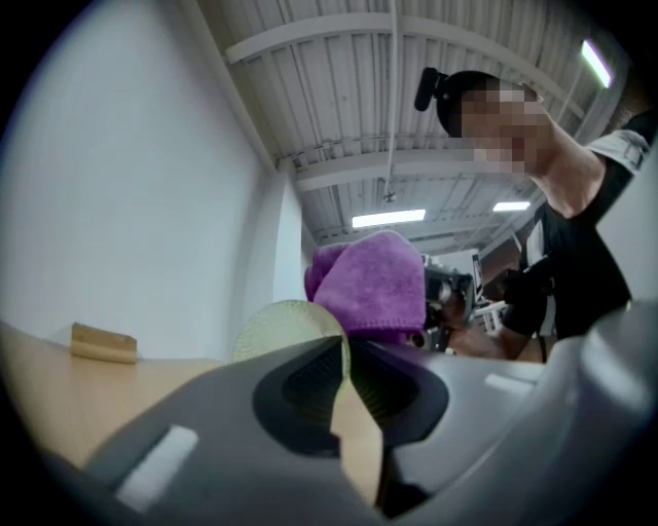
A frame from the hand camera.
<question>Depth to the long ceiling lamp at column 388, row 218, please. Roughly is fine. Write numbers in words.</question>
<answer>two hundred twenty-eight centimetres</answer>
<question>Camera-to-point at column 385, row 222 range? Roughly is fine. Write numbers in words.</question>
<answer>two hundred thirty-five centimetres</answer>
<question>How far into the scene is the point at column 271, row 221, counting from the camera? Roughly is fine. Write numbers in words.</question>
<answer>one hundred twenty-seven centimetres</answer>
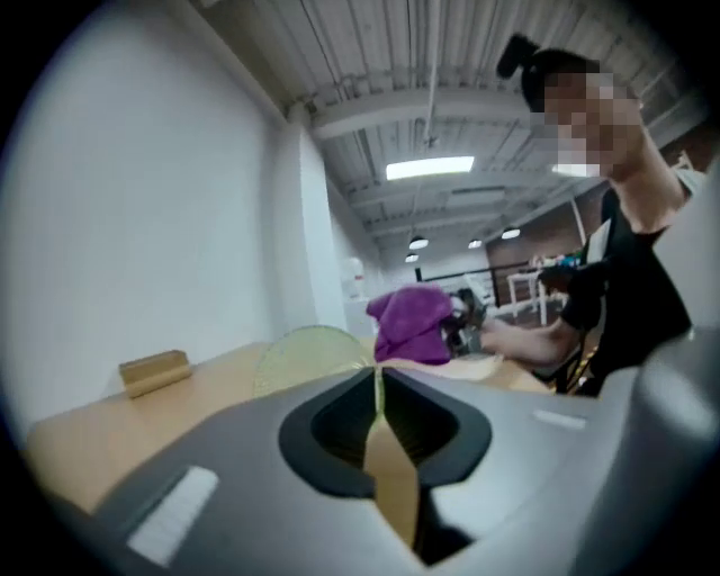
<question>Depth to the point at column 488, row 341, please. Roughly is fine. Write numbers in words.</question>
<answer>twenty-three centimetres</answer>
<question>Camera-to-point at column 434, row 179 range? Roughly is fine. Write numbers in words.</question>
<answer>two hundred eighty-one centimetres</answer>
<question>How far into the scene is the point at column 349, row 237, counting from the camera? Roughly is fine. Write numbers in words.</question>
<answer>three hundred nine centimetres</answer>
